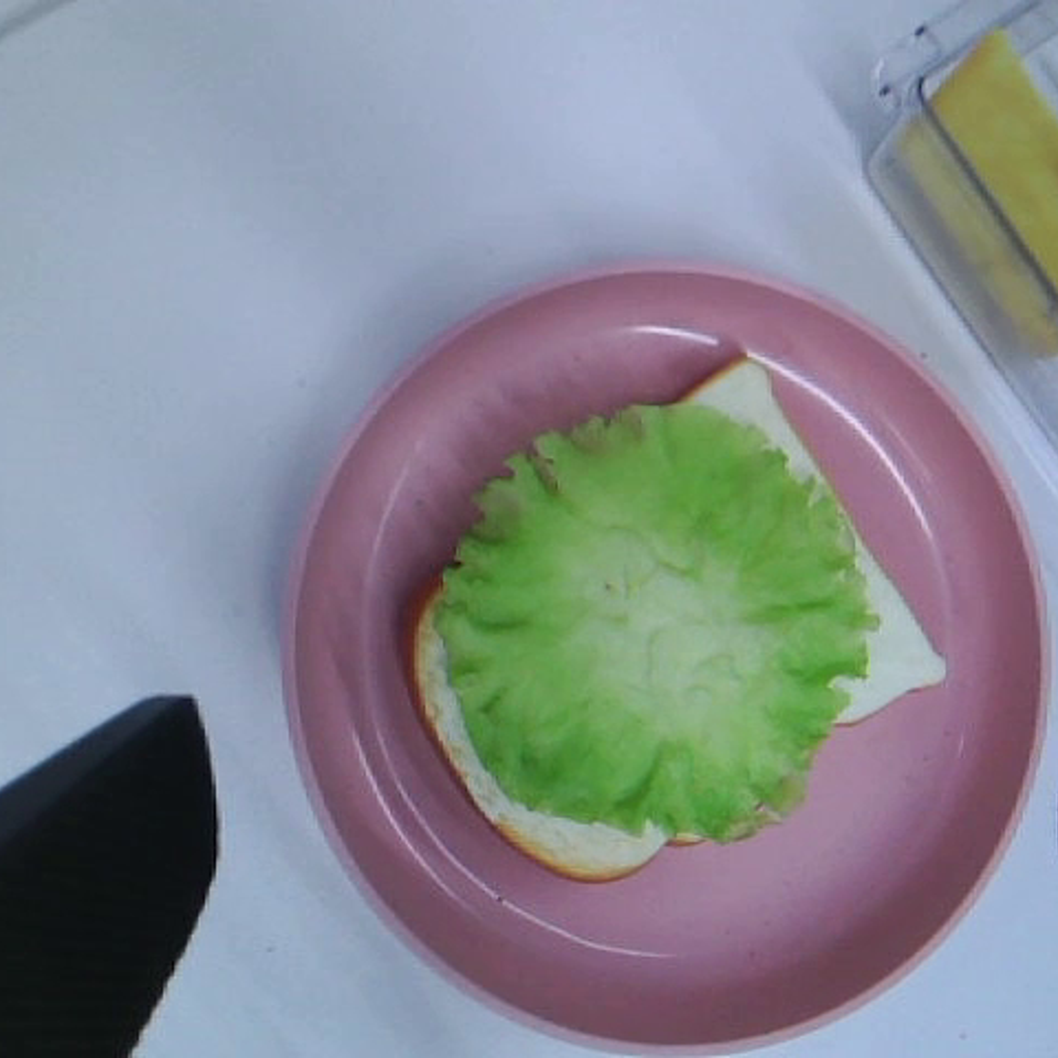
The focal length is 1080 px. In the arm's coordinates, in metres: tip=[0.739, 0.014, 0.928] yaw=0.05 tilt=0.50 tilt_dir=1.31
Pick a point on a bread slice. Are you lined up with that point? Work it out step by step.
Bread slice: at (902, 662)
Spot straight below the gripper: (515, 671)
Error right in the image ≈ 0.110 m
Error up in the image ≈ 0.002 m
Image right, in the arm's axes = (cos(yaw), sin(yaw)) = (cos(0.05), sin(0.05)) = (0.999, 0.050)
Image up, in the arm's axes = (-sin(yaw), cos(yaw)) = (-0.050, 0.999)
Move = error right × image right + error up × image up = 0.110 × (0.999, 0.050) + 0.002 × (-0.050, 0.999) = (0.110, 0.007) m
New position = tip + move = (0.739, 0.014) + (0.110, 0.007) = (0.849, 0.021) m
Distance to move = √(0.110² + 0.007²) = 0.110 m
Lined up (within 0.02 m)? 0.110 ≥ 0.02, so no
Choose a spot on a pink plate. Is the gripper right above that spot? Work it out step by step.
Pink plate: at (726, 946)
Spot straight below the gripper: (515, 671)
Error right in the image ≈ 0.062 m
Error up in the image ≈ -0.076 m
Image right, in the arm's axes = (cos(yaw), sin(yaw)) = (cos(0.05), sin(0.05)) = (0.999, 0.050)
Image up, in the arm's axes = (-sin(yaw), cos(yaw)) = (-0.050, 0.999)
Move = error right × image right + error up × image up = 0.062 × (0.999, 0.050) + (-0.076) × (-0.050, 0.999) = (0.066, -0.073) m
New position = tip + move = (0.739, 0.014) + (0.066, -0.073) = (0.805, -0.059) m
Distance to move = √(0.066² + (-0.073)²) = 0.098 m
Lined up (within 0.02 m)? 0.098 ≥ 0.02, so no
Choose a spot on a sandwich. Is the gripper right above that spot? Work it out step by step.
Sandwich: at (664, 611)
Spot straight below the gripper: (515, 671)
Error right in the image ≈ 0.040 m
Error up in the image ≈ 0.016 m
Image right, in the arm's axes = (cos(yaw), sin(yaw)) = (cos(0.05), sin(0.05)) = (0.999, 0.050)
Image up, in the arm's axes = (-sin(yaw), cos(yaw)) = (-0.050, 0.999)
Move = error right × image right + error up × image up = 0.040 × (0.999, 0.050) + 0.016 × (-0.050, 0.999) = (0.039, 0.018) m
New position = tip + move = (0.739, 0.014) + (0.039, 0.018) = (0.778, 0.032) m
Distance to move = √(0.039² + 0.018²) = 0.043 m
Lined up (within 0.02 m)? 0.043 ≥ 0.02, so no
